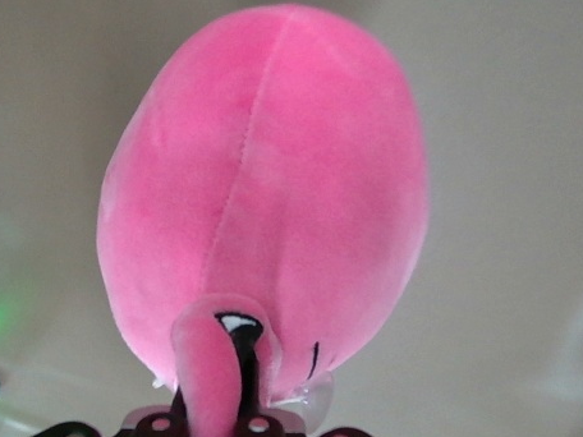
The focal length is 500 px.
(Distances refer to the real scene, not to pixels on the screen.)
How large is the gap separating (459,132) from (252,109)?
0.350 metres

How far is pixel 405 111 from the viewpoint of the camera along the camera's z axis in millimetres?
185

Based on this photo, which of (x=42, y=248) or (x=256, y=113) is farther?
(x=42, y=248)

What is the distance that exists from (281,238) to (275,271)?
1.1 cm

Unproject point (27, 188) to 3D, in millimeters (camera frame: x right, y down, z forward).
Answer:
(-339, -39, 609)

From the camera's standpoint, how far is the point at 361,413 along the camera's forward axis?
0.743 meters

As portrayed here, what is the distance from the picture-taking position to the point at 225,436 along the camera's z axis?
0.112 metres

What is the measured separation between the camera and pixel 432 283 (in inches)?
22.68

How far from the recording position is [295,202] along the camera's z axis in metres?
0.157

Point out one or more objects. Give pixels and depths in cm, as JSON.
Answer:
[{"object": "ear", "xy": [212, 423], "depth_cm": 11.2}]

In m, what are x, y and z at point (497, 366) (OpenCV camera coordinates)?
(0.256, 0.184, 0.634)

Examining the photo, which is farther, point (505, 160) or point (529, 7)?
point (505, 160)

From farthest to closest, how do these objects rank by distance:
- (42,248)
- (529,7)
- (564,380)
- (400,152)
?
(42,248)
(564,380)
(529,7)
(400,152)

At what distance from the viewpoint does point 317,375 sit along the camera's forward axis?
0.545ft

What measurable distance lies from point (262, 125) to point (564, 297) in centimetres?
50.8

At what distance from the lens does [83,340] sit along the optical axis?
2.561 feet

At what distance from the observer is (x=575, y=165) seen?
1.530ft

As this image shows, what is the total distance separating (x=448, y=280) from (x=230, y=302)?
18.88 inches
